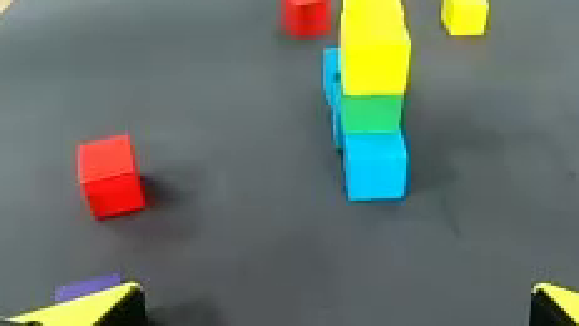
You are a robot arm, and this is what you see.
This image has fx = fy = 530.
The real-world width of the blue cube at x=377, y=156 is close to 3 centimetres.
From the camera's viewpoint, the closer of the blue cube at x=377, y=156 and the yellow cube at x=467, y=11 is the blue cube.
